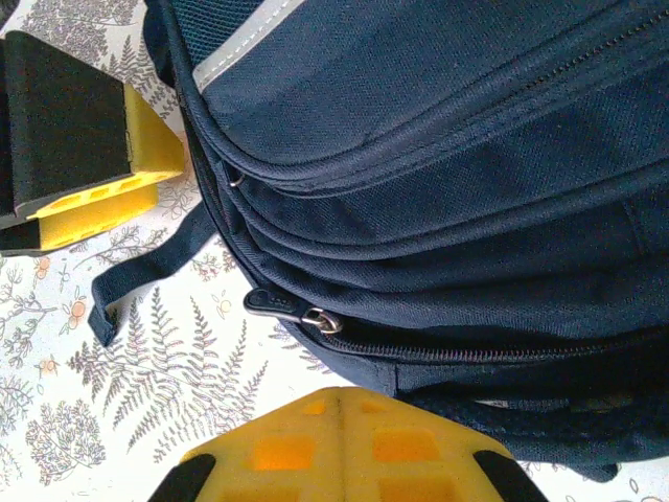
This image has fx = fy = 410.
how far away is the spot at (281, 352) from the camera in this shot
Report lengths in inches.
8.9 in
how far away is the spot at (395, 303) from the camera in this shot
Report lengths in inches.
5.6 in
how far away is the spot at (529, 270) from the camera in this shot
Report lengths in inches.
5.1 in
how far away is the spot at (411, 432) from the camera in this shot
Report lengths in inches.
2.8 in
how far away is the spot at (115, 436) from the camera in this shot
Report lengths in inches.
10.0 in
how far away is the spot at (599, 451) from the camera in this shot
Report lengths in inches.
5.5 in
